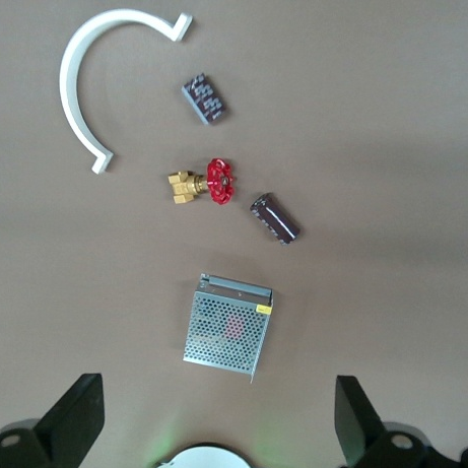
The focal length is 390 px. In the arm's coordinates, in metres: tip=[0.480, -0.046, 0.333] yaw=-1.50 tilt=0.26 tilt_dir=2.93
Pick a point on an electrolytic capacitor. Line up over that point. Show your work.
Electrolytic capacitor: at (276, 218)
Spot straight below the gripper: (253, 210)
Error right in the image ≈ 0.026 m
Error up in the image ≈ -0.010 m
Image right, in the arm's axes = (cos(yaw), sin(yaw)) = (cos(-1.50), sin(-1.50)) = (0.071, -0.997)
Image up, in the arm's axes = (-sin(yaw), cos(yaw)) = (0.997, 0.071)
Move = error right × image right + error up × image up = 0.026 × (0.071, -0.997) + (-0.010) × (0.997, 0.071) = (-0.008, -0.027) m
Goal = tip + move = (0.480, -0.046) + (-0.008, -0.027) = (0.472, -0.073) m
Distance to move = √((-0.008)² + (-0.027)²) = 0.028 m
Lined up already (within 0.02 m)? 0.028 ≥ 0.02, so no
